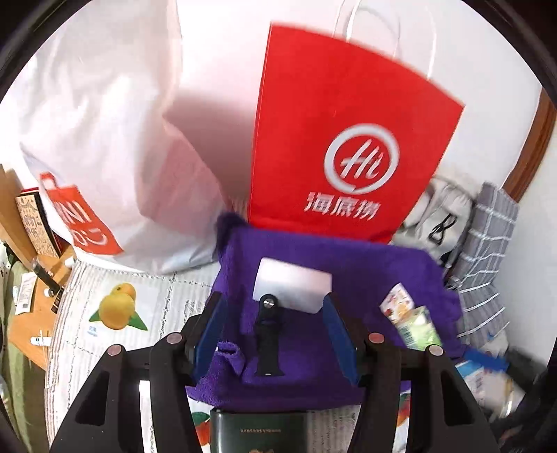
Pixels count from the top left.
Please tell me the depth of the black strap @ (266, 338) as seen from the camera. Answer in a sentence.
It's 8.6 inches away.
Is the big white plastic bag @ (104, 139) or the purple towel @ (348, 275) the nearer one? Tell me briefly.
The big white plastic bag, it seems.
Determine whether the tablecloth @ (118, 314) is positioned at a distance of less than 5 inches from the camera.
no
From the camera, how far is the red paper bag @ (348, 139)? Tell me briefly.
About 7.2 inches.
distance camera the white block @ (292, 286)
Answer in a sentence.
That's 8.6 inches.
